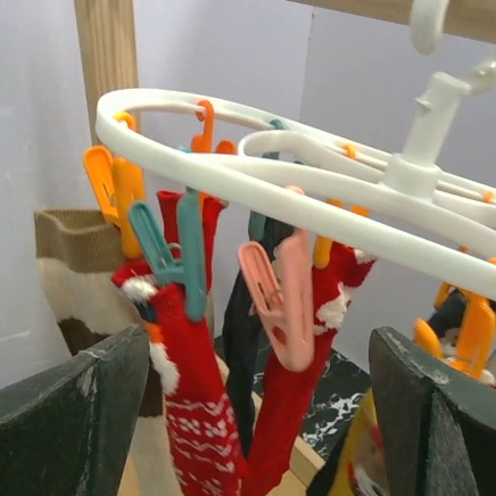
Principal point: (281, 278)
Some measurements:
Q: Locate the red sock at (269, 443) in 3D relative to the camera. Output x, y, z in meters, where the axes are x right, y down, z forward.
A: (-0.009, 0.113, 0.337)
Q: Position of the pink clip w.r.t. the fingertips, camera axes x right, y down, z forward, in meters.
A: (0.008, -0.009, 0.055)
